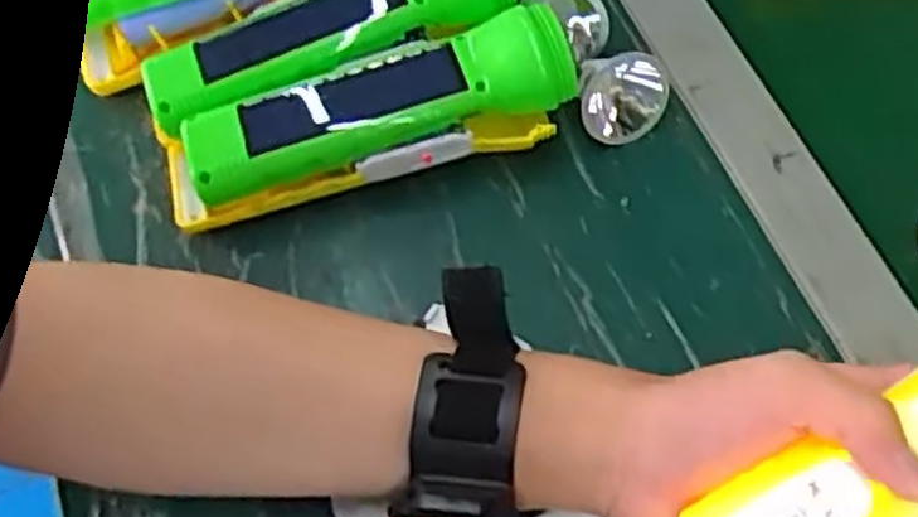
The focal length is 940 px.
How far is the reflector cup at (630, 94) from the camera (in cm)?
42.8
